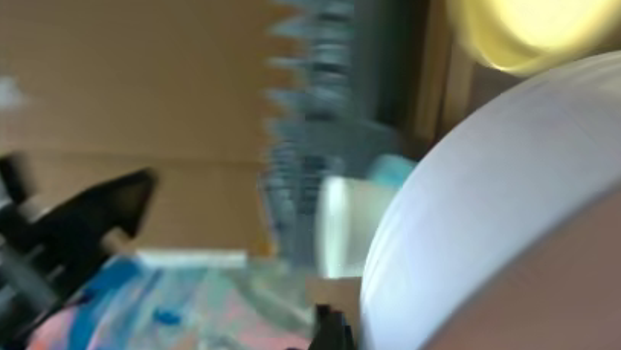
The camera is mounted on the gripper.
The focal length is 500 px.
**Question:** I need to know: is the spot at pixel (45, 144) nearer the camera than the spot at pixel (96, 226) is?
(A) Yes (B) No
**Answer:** B

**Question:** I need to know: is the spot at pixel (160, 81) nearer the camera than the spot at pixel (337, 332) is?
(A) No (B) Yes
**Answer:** A

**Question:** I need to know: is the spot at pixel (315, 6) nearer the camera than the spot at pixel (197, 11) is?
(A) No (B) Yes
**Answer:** B

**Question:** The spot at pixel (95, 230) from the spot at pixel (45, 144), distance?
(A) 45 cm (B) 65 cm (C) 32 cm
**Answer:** B

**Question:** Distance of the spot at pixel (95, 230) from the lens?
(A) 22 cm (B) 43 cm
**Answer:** B

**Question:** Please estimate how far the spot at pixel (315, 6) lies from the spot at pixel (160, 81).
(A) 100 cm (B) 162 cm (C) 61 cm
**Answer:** C

